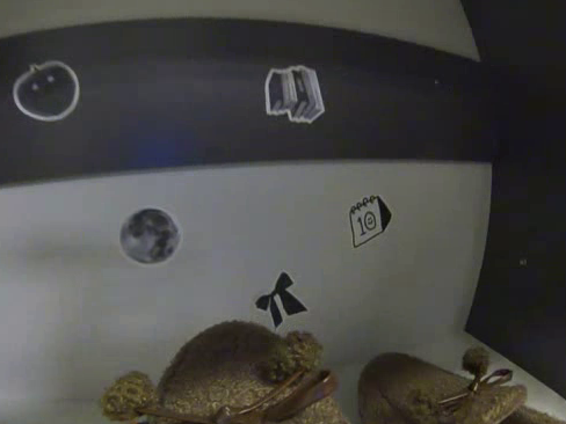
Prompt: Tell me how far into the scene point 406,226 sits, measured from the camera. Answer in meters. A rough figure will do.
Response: I'd estimate 0.31 m.

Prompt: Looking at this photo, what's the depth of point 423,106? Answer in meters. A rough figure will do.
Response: About 0.29 m from the camera.

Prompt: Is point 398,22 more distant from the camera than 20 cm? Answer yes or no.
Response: yes

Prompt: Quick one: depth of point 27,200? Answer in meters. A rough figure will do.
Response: Somewhere near 0.19 m.

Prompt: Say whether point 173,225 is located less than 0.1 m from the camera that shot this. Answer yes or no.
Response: no

